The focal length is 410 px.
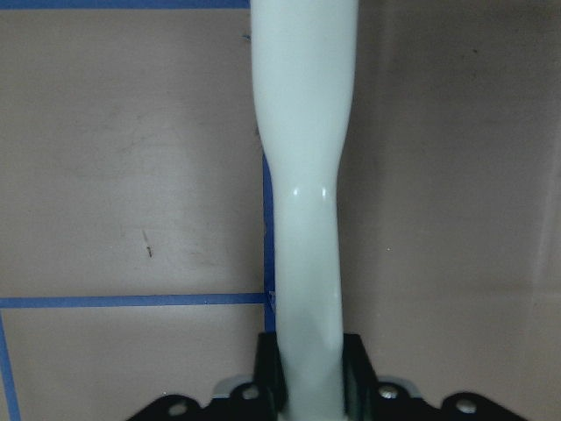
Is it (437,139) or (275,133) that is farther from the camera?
(437,139)

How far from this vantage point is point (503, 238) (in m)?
0.351

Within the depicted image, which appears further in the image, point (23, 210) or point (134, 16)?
point (23, 210)

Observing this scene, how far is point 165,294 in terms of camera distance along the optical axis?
35.4 centimetres

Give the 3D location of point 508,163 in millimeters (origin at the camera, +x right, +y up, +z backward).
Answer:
(187, 40, -336)

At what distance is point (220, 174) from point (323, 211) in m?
0.193

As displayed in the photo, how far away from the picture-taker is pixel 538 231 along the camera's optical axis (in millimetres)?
350

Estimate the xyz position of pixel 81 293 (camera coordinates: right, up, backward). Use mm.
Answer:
(-174, -70, -351)

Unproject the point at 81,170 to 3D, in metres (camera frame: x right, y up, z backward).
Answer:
(-0.162, 0.033, -0.327)

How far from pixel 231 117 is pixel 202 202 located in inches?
2.89

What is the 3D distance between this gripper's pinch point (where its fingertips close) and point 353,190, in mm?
198

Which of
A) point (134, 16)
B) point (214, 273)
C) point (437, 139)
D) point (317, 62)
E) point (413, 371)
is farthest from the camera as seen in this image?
point (413, 371)

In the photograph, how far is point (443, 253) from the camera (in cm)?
35.3

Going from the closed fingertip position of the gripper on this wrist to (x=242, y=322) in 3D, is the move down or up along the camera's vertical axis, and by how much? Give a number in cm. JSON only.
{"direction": "down", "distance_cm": 4.1}

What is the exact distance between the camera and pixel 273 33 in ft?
0.486

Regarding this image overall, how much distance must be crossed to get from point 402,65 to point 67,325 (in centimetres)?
35.8

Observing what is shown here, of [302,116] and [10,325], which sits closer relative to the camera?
[302,116]

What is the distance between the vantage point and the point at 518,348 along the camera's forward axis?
1.235ft

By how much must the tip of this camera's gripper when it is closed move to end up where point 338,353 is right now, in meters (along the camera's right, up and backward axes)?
(0.008, 0.006, 0.013)

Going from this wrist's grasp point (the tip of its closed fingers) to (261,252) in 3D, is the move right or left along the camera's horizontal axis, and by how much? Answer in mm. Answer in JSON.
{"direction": "left", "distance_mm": 30}

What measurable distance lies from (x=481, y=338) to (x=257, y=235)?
0.746 ft

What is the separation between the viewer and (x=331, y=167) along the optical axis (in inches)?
6.10

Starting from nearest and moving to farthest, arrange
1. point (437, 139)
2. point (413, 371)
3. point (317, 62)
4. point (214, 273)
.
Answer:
point (317, 62), point (437, 139), point (214, 273), point (413, 371)

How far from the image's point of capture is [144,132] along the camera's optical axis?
321mm

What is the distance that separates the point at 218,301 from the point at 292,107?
9.64 inches

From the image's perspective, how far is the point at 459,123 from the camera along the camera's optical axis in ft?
1.073

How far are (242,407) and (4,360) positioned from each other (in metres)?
0.360
